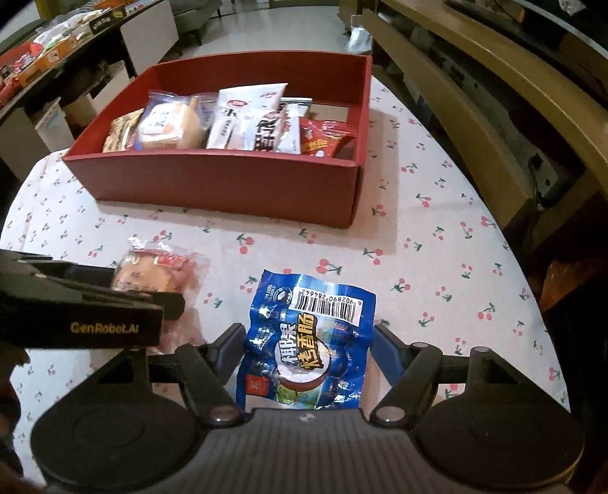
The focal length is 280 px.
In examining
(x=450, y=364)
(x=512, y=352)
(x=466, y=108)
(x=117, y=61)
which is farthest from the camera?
(x=117, y=61)

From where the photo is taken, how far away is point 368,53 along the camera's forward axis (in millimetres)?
664

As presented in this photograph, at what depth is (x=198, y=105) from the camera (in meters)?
0.211

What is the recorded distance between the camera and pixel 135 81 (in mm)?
245

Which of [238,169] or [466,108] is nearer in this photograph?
[238,169]

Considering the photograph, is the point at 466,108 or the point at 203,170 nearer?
the point at 203,170

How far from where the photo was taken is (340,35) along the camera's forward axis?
1120 millimetres

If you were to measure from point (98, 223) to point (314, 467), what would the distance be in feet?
0.975

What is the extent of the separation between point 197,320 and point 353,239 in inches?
5.11

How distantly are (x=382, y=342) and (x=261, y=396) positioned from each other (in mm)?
63

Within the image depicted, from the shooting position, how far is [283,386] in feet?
0.410

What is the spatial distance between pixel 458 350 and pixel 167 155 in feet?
0.803

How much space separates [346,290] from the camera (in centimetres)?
14.5

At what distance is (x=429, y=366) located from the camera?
0.255 ft

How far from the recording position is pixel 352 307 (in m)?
0.141

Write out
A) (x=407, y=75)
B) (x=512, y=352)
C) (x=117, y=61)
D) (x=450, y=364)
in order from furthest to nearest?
(x=117, y=61) → (x=407, y=75) → (x=512, y=352) → (x=450, y=364)

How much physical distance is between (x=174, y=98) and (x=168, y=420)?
25.9 cm

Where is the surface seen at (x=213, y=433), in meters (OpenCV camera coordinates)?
(-0.019, 0.035, 0.049)

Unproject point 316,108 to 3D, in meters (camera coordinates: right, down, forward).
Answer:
(0.012, -0.178, 0.287)

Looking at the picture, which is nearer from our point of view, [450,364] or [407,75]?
[450,364]

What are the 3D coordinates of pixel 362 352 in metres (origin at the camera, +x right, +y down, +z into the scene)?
(0.028, 0.043, 0.133)

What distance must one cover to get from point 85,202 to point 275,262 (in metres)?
0.244

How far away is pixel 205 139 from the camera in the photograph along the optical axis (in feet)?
0.755
